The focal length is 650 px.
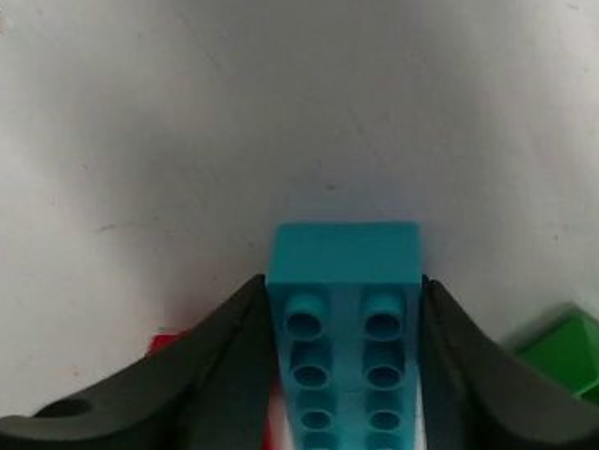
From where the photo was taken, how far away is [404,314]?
128mm

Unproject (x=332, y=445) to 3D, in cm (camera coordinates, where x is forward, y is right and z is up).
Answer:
(15.8, 0.8, -5.4)

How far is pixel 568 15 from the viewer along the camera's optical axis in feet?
0.359

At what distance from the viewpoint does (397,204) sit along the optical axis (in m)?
0.140

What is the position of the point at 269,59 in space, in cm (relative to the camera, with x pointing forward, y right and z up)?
(12.2, -0.5, 3.1)

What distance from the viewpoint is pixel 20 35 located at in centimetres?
12.5

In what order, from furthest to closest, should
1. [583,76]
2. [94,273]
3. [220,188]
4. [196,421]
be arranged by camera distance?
[94,273]
[220,188]
[583,76]
[196,421]

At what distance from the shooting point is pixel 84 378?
190mm

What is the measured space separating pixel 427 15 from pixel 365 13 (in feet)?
0.037

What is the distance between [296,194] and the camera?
14.1 centimetres

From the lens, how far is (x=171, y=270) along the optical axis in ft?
0.524

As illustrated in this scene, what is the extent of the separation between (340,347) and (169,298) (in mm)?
49

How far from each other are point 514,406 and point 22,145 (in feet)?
0.373

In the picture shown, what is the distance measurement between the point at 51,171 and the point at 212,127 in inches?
1.51

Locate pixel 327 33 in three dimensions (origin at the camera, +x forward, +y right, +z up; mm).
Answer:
(117, 5, 35)

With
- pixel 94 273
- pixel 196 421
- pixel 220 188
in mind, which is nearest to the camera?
pixel 196 421

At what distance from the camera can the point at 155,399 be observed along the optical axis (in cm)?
8.1

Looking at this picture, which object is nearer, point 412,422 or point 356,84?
point 356,84

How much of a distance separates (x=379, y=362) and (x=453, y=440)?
2.27 inches

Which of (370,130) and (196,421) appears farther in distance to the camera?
(370,130)

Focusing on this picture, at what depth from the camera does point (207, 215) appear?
148 mm

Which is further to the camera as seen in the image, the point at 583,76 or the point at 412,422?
the point at 412,422

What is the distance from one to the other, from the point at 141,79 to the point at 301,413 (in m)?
0.080
